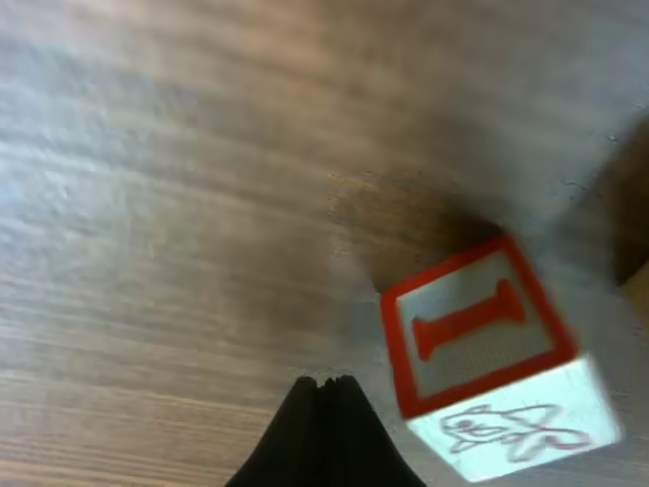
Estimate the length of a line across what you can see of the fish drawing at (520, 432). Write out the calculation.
Physical size ≈ 2.3 cm
Edge pixels: (448, 434), (581, 432)
Size in the image = √((581 − 448)² + (434 − 432)²) = 133 px
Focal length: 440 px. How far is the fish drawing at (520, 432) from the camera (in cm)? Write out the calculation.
Depth = focal length × physical size ÷ size in the image = 440 × 2.3 ÷ 133 = 7.6 cm
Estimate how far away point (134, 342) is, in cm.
10.0
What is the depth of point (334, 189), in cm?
7.8
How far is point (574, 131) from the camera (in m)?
0.072
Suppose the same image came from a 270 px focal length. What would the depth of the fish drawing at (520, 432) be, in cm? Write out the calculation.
Depth = focal length × physical size ÷ size in the image = 270 × 2.3 ÷ 133 = 4.7 cm
